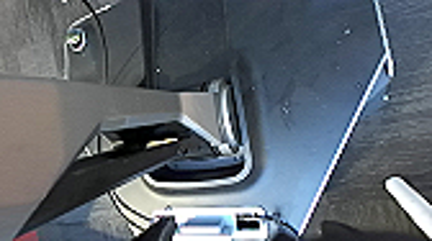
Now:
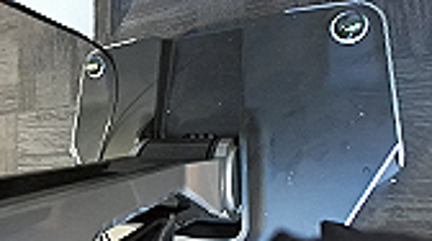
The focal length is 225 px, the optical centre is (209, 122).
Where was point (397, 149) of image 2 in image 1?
[385, 60]
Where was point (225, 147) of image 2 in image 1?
[217, 84]
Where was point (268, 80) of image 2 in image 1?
[252, 18]
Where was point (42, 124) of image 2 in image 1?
hidden
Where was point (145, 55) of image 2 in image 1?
[125, 18]
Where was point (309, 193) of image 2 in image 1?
[306, 118]
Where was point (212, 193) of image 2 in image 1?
[210, 124]
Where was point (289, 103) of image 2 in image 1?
[275, 36]
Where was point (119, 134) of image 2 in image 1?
hidden
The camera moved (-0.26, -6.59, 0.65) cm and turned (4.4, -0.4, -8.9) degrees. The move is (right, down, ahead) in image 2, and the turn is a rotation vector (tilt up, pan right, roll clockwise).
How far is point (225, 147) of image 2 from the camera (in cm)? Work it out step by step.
Match in image 1: (217, 84)
Lens distortion: small
With the camera's turn undone = (217, 84) rotated by (-4.4, 0.4, 8.9) degrees = (223, 103)
Disparity in y = 103 - 147 = -44 px
Pixels from centre = 103 - 122 = -19 px
Depth = (focal length * move down - pixels from centre * move ahead) / disparity = (225 * (-6.59) - (-19) * 0.65) / (-44) = (-1482.75 - (-12.35)) / (-44) = -1470.4 / (-44) = 33.4 cm
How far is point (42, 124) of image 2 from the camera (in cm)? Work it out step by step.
Match in image 1: hidden, so can't triangulate
Depth: about 99.8 cm
